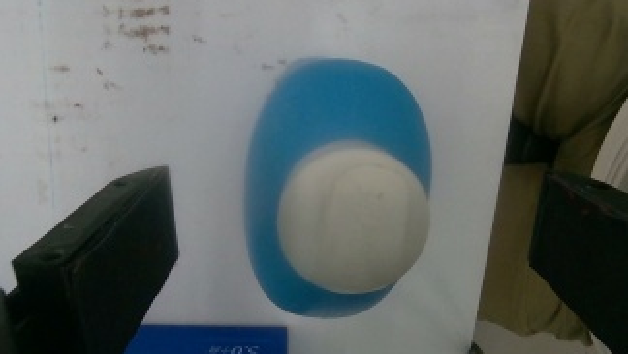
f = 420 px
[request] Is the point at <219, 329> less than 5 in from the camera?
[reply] no
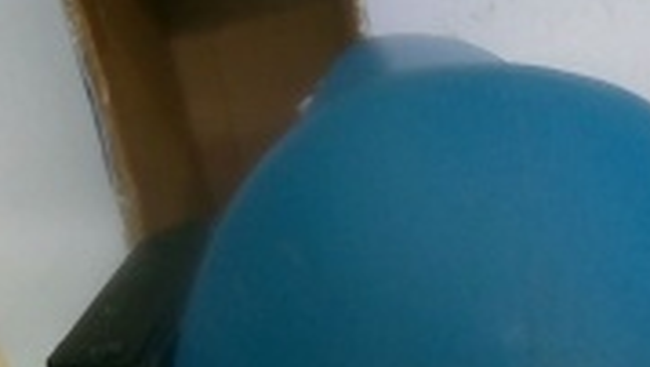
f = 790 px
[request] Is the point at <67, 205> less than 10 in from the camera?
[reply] no
